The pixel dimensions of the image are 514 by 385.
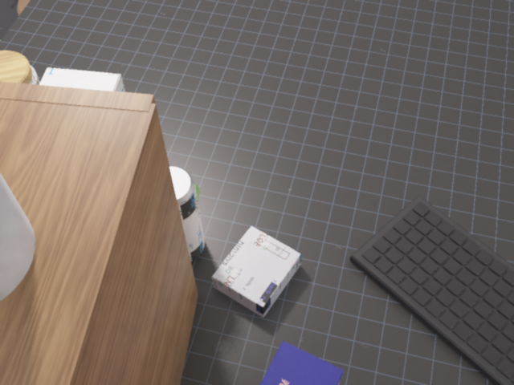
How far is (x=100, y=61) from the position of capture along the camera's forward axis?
3.174 feet

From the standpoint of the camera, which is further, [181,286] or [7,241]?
[181,286]

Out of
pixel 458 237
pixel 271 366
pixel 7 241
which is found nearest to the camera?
pixel 7 241

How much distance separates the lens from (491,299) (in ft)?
2.327

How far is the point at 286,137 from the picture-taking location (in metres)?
0.873

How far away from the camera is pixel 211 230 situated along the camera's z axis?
0.788 meters

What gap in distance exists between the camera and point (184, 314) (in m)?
0.661

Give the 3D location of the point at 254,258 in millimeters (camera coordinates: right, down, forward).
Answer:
(-2, 78, 732)

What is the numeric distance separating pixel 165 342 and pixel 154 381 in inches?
1.55

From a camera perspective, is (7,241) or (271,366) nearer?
(7,241)

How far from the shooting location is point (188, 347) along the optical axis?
70.1 cm

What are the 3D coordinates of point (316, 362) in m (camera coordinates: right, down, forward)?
(0.058, 0.168, 0.613)

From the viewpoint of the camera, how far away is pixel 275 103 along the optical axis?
0.910 m

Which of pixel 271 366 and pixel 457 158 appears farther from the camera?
pixel 457 158

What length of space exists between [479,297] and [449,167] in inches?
7.90

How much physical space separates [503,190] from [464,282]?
6.48 inches

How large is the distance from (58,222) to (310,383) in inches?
12.35

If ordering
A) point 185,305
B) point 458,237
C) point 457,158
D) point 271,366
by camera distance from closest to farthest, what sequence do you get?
point 271,366 → point 185,305 → point 458,237 → point 457,158

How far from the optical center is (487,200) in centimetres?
80.6

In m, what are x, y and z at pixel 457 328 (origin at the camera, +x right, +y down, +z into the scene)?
(0.222, 0.151, 0.690)

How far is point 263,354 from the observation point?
695 mm

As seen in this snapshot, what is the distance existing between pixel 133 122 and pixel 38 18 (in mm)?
676

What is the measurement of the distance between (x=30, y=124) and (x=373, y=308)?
44.4 cm
